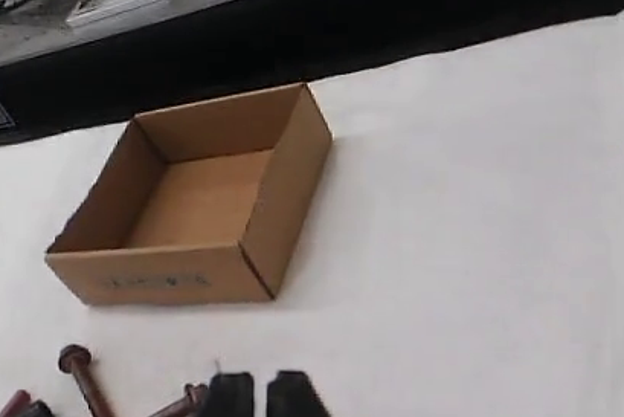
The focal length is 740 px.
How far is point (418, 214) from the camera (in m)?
0.43
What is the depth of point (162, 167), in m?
0.59
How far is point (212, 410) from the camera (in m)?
0.10
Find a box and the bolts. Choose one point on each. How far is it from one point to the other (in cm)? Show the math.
Box: at (189, 205), depth ≈ 54.0 cm
Bolts: at (86, 384), depth ≈ 43.8 cm
Gap across the image ≈ 11.8 cm
Depth gap = 54.0 - 43.8 = 10.2 cm
Straight-line distance = √(gap across the image² + depth gap²) = √(11.8² + 10.2²) = 15.6 cm
